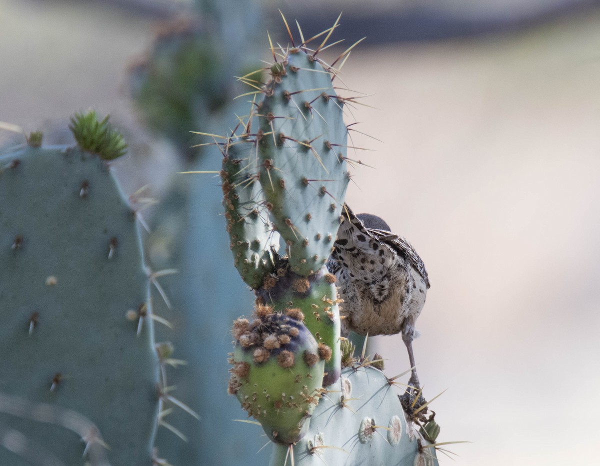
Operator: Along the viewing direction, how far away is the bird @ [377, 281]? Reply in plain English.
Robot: That's 46.7 cm.
